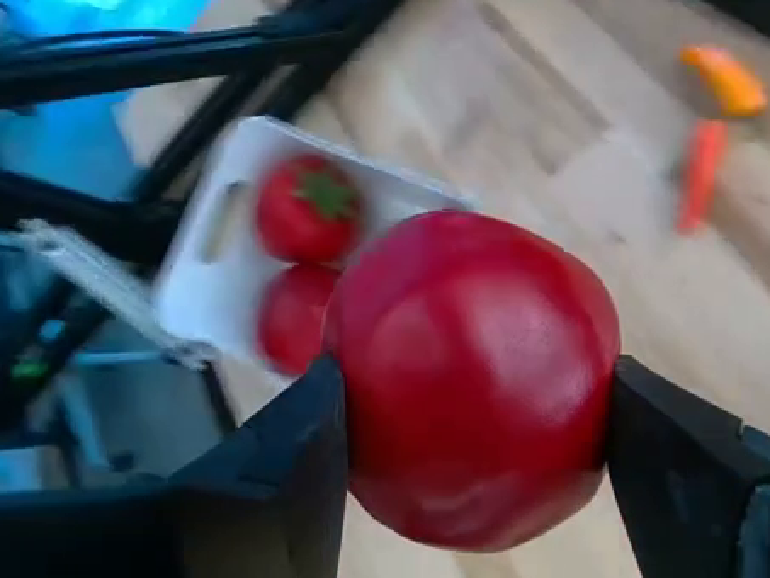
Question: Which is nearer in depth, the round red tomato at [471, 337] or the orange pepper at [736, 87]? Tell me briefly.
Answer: Pretty sure it's the round red tomato.

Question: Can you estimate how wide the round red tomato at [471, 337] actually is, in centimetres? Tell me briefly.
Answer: Around 4.7 centimetres, I'd say.

